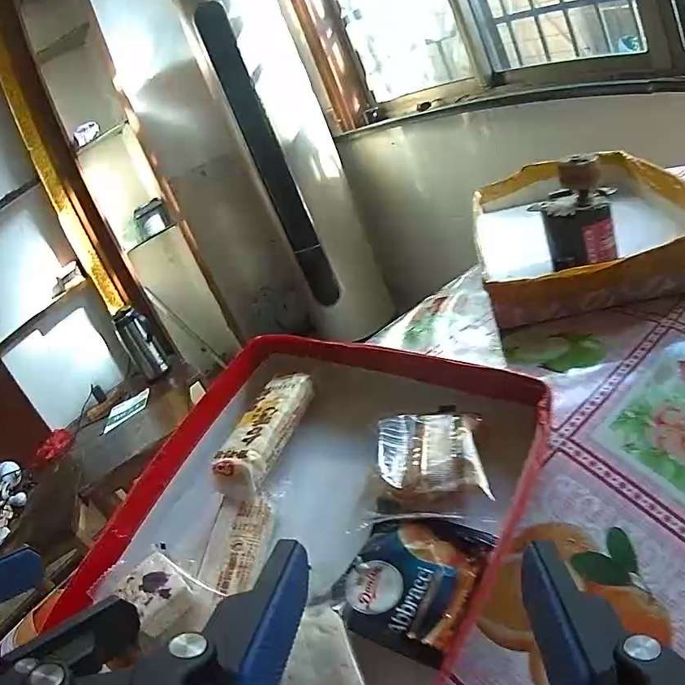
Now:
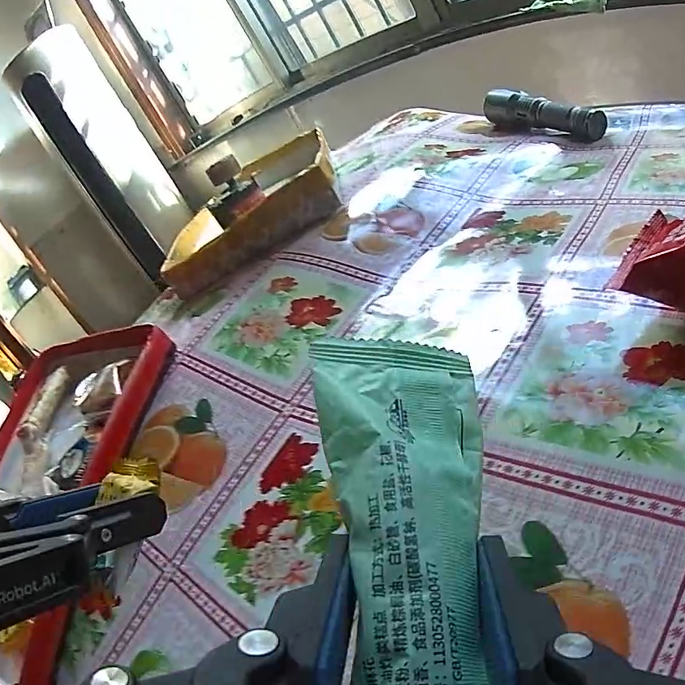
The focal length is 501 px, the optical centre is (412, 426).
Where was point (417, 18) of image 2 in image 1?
[649, 54]
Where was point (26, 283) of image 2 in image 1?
[155, 217]
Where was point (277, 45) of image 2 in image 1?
[485, 39]
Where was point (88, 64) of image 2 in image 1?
[270, 7]
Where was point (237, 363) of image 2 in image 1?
[662, 482]
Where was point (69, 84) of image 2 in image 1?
[247, 23]
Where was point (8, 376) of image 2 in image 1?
[112, 310]
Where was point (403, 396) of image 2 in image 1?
out of view
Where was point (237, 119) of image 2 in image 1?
[422, 106]
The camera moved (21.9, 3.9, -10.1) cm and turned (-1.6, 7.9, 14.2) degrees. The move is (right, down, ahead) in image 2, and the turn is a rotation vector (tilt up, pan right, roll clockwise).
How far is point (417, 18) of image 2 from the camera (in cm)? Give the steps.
Same point in image 1: (649, 54)
Lens distortion: too large to triangulate
Depth by eye ≈ 108.6 cm
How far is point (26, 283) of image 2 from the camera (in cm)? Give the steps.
Same point in image 1: (155, 217)
Lens distortion: too large to triangulate
Depth by eye ≈ 156.5 cm
